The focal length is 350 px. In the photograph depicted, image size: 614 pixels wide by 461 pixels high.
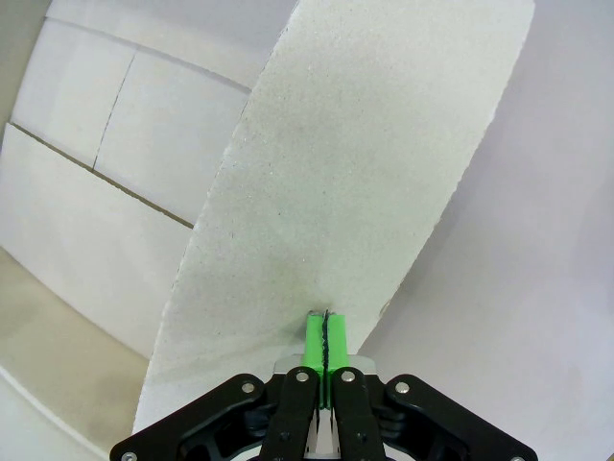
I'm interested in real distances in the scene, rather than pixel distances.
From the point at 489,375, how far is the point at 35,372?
331 mm

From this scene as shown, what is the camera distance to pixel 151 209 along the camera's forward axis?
21.9cm

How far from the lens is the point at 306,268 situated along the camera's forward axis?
13.6 cm

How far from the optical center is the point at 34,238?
9.36 inches

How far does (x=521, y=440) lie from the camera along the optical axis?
0.24 metres

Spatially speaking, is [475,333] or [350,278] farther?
[475,333]

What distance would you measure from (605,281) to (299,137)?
0.25 metres

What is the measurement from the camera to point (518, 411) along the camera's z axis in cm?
22.8

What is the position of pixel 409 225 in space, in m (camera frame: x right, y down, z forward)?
(0.039, -0.005, 0.132)

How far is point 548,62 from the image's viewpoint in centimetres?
16.7

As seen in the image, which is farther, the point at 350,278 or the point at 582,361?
the point at 582,361

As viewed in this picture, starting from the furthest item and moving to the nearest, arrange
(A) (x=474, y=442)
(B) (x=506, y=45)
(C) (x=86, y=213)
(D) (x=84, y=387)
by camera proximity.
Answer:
(C) (x=86, y=213) > (D) (x=84, y=387) > (B) (x=506, y=45) > (A) (x=474, y=442)

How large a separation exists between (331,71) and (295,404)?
0.352 ft

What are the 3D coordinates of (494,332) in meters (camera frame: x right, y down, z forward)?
(0.130, 0.065, 0.214)

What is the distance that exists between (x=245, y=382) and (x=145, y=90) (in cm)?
19.7

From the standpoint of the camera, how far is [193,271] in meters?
0.13

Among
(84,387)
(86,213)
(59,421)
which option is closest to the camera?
(59,421)

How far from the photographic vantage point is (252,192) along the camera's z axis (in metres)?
0.12

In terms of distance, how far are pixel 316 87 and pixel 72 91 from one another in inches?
8.32

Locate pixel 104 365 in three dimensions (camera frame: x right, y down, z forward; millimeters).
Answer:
(-156, 96, 222)

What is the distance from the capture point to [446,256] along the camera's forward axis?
0.675 ft

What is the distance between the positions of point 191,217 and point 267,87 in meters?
0.13

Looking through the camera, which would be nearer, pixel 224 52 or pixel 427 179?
pixel 427 179
